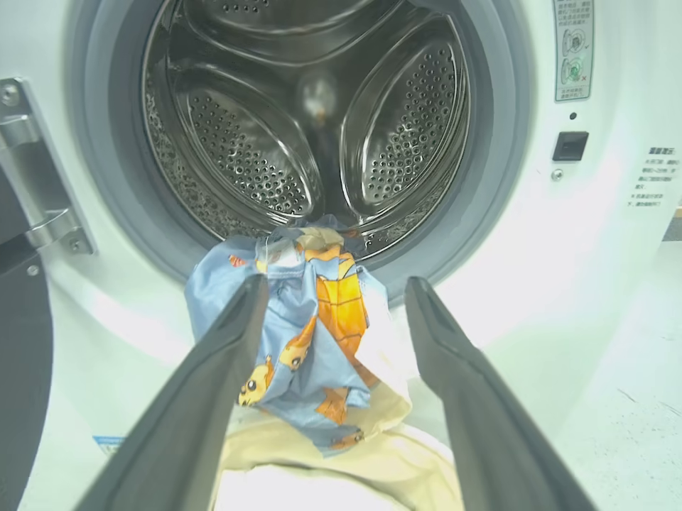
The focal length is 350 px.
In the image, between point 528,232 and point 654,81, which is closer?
point 654,81

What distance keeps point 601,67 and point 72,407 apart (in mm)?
591

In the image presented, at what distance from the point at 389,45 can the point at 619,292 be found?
0.436 m

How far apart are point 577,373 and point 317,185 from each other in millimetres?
474

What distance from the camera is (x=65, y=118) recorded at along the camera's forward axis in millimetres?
233

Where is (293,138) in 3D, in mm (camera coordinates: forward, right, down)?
(594, -82, -200)

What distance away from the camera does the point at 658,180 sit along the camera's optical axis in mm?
249

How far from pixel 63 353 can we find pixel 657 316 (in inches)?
42.49

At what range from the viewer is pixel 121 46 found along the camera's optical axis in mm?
221

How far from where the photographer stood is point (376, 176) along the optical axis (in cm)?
62.1

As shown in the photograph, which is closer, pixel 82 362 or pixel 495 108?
pixel 495 108

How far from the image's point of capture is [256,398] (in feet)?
0.878

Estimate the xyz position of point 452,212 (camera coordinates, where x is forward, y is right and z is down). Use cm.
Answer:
(29.3, 9.3, -3.6)

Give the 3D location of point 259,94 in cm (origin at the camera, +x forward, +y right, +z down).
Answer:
(55.2, -13.1, -25.7)

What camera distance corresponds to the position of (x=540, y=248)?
29.7cm

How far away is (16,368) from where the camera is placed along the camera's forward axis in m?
0.235

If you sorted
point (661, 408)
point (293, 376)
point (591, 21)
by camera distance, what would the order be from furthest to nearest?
point (661, 408), point (293, 376), point (591, 21)

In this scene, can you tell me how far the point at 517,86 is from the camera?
0.754ft

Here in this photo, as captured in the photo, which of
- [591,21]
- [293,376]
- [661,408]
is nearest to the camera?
[591,21]

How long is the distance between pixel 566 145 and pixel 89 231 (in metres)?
0.375

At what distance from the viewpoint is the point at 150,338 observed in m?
0.336

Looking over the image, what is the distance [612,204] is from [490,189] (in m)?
0.092

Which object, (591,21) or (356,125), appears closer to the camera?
(591,21)
